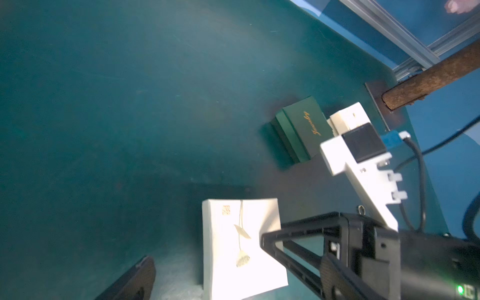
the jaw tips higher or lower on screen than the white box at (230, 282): Higher.
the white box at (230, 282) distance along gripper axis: 2.9 cm.
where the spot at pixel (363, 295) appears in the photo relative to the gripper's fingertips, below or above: Below.
